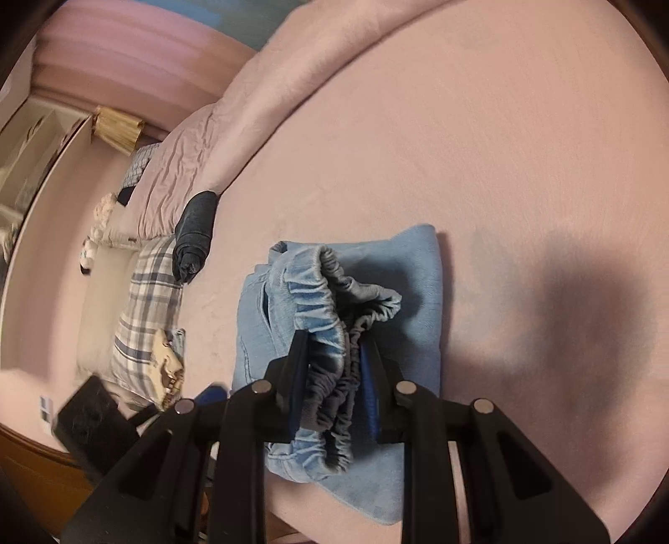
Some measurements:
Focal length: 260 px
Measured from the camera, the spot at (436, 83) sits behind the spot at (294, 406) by 10.7 cm.
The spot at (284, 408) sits 7.5 cm from the camera.
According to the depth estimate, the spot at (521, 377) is 9.6 cm from the camera.
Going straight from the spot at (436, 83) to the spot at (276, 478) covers 43.6 cm.
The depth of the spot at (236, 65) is 90.7 cm.
